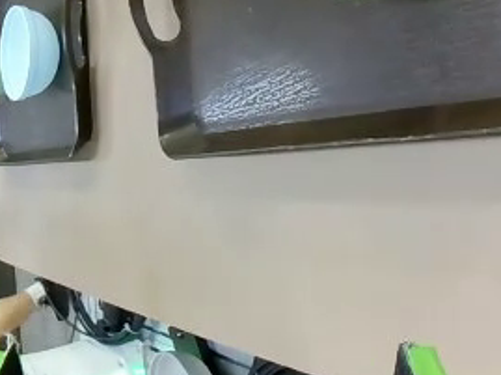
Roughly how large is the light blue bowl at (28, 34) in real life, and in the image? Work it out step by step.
Actual span ≈ 10.1 cm
Opposite edges: (29, 10), (29, 96)
Apparent span = 96 - 10 = 86 px
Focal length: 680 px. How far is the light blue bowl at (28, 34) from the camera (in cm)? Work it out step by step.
Depth = focal length * actual span / apparent span = 680 * 10.1 / 86 = 79.9 cm
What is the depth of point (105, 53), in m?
0.705
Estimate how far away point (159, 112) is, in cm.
57.3
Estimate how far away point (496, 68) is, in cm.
31.9
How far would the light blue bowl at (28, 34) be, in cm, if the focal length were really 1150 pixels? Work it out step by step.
Depth = focal length * actual span / apparent span = 1150 * 10.1 / 86 = 135.1 cm
